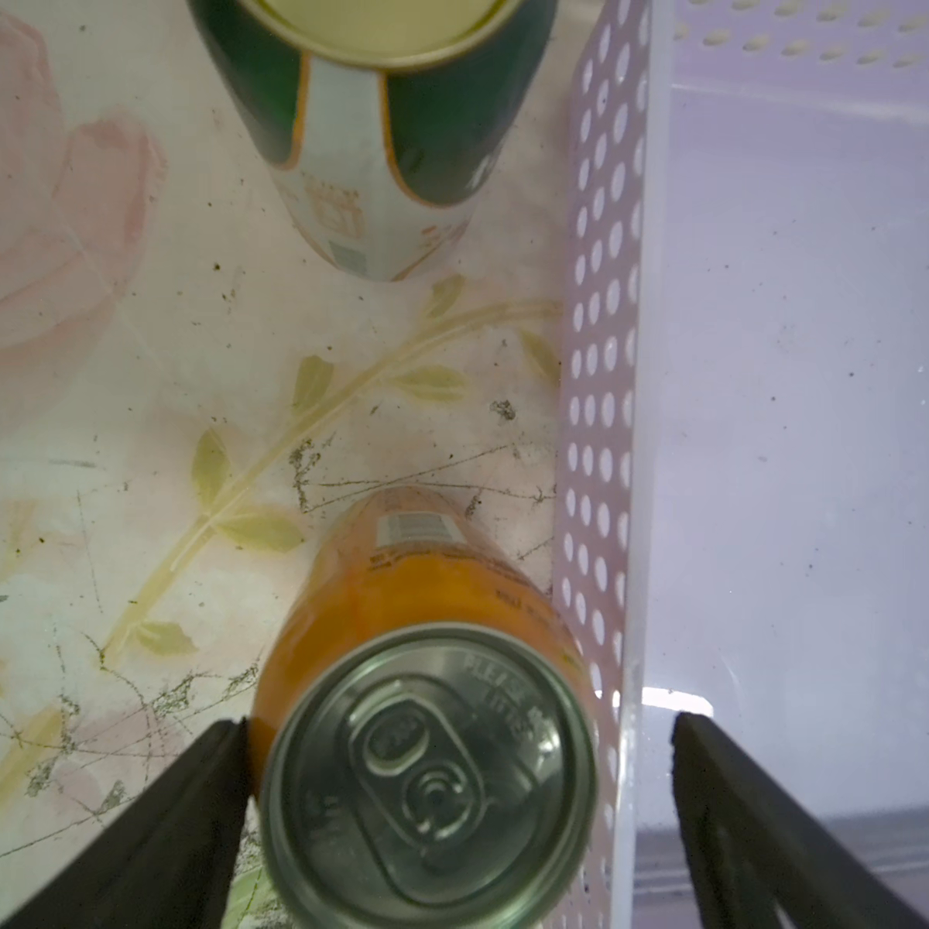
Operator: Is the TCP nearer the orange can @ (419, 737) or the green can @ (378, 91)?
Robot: Given the orange can @ (419, 737) and the green can @ (378, 91), the closer one to the gripper is the orange can.
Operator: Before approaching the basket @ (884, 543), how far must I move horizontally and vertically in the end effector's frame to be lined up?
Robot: Aligning the claw with the basket @ (884, 543) in the gripper's own frame takes 0.180 meters to the right and 0.044 meters down.
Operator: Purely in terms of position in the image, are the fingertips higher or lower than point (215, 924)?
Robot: In the image, the fingertips appear higher than point (215, 924).
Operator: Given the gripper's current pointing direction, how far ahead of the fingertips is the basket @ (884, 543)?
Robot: The along-axis distance from the fingertips to the basket works out to 0.118 meters.
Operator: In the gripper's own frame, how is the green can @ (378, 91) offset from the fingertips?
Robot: The TCP reaches the green can @ (378, 91) after a tool-frame translation of 0.012 meters to the left, 0.098 meters up and 0.033 meters forward.
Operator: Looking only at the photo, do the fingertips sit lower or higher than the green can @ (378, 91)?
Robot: In the photo, the fingertips appear lower than the green can @ (378, 91).
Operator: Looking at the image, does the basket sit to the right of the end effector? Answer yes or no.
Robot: yes
